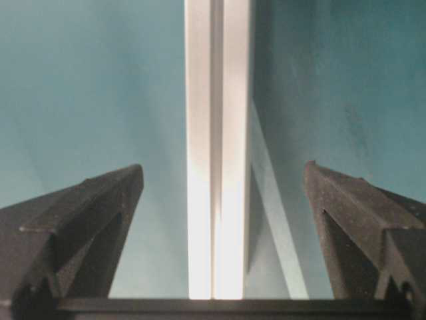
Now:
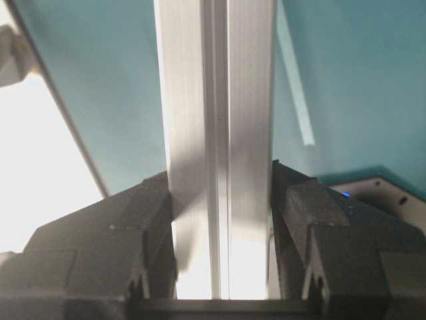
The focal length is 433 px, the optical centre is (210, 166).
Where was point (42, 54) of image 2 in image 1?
out of view
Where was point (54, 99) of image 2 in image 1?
out of view
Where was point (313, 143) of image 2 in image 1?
out of view
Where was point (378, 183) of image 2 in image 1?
out of view
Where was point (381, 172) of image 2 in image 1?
out of view
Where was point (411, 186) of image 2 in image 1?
out of view
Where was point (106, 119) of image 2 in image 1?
out of view
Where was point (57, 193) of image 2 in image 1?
out of view
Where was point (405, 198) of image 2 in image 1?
out of view
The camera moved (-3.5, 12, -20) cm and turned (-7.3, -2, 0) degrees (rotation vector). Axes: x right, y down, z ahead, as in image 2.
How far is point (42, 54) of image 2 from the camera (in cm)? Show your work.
In image 1: out of view, so can't triangulate
Estimated depth ~ 50.5 cm
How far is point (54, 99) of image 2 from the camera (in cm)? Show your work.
In image 1: out of view, so can't triangulate
Estimated depth ~ 51.0 cm
